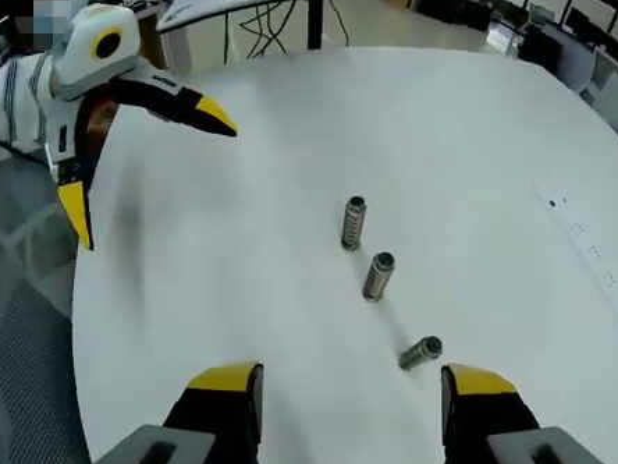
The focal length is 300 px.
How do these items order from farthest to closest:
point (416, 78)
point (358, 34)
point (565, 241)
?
point (358, 34)
point (416, 78)
point (565, 241)

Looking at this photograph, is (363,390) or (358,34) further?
(358,34)

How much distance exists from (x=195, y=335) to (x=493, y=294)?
0.26 m

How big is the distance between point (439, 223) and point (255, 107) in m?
0.29

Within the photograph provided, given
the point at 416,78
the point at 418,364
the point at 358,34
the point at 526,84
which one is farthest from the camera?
the point at 358,34

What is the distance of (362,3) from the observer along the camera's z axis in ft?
11.78

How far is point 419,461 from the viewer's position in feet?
0.51

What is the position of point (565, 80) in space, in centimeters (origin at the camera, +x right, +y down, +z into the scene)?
(329.8, -209.8, 238.3)

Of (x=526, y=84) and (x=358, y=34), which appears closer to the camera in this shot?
(x=526, y=84)

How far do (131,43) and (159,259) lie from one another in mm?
197

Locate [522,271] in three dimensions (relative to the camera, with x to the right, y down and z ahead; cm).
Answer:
(21.4, 3.9, 23.9)

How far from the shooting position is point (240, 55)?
2267 millimetres

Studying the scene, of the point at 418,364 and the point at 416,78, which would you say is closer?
the point at 418,364

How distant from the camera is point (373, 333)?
0.707ft

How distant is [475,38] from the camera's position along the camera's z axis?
3009 mm

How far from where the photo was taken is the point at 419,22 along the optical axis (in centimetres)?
308.2

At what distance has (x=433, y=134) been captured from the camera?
358 millimetres

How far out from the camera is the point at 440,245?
259 millimetres

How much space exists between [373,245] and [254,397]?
7.73 inches

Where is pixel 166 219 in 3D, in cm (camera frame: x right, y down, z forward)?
(-15.1, -1.4, 28.5)

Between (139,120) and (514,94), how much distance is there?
28.42 inches

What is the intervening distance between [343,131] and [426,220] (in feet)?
0.53

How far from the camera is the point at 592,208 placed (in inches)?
11.33
